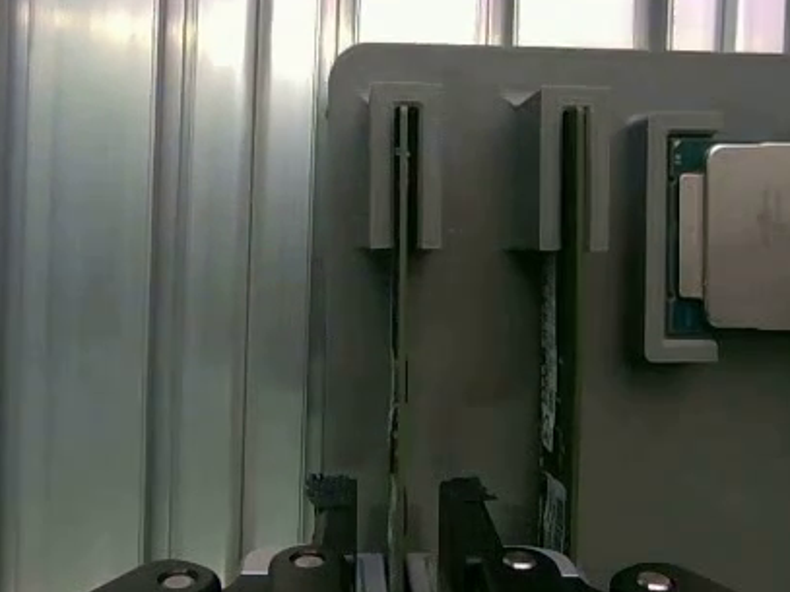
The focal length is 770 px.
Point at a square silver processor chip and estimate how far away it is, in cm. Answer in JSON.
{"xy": [779, 233], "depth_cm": 17.4}
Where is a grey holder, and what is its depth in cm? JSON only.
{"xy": [474, 369], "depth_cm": 18.5}
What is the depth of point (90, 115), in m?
0.19
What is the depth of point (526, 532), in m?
0.19
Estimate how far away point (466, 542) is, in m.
0.12
